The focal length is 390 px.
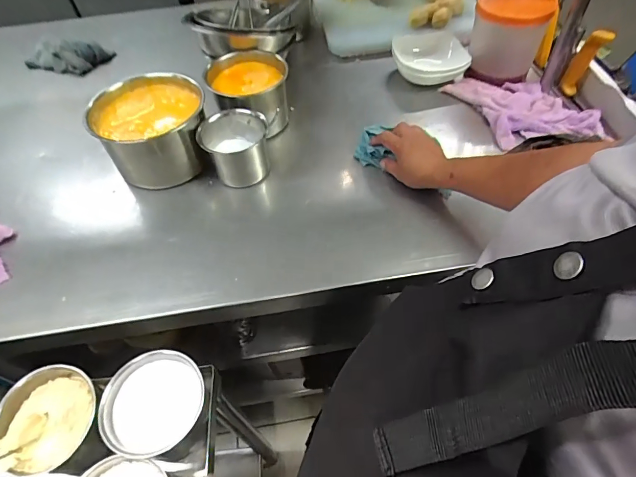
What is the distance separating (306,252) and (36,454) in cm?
41.7

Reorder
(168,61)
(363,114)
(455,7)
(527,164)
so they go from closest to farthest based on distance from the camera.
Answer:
(527,164) → (363,114) → (168,61) → (455,7)

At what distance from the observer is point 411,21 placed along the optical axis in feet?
3.24

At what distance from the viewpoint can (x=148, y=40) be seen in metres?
0.96

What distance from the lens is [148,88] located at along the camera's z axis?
28.42 inches

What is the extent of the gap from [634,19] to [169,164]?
1.35 metres

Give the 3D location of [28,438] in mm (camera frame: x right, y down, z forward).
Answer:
(-336, 233, 457)

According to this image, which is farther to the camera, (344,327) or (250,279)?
(344,327)

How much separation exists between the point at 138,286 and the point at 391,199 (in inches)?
16.76

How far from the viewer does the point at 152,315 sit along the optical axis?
0.56 metres

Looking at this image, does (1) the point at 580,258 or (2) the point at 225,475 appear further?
(2) the point at 225,475

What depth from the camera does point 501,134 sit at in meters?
0.77

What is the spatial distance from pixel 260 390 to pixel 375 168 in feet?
2.37

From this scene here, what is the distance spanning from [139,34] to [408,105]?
67.9 centimetres

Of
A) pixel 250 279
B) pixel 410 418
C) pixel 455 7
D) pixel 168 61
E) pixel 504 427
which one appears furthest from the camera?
pixel 455 7

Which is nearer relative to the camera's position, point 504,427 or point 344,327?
point 504,427

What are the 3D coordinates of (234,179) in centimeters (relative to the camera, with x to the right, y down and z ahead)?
(-14.4, -10.2, 68.3)

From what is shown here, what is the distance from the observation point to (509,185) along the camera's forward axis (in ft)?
1.63

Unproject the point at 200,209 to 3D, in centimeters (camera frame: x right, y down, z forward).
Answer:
(-21.2, -5.3, 71.0)

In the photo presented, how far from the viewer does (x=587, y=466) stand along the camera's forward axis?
0.15m

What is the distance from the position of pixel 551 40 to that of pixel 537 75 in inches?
3.05

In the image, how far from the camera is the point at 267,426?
1258mm

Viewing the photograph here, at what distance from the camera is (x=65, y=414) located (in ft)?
1.55
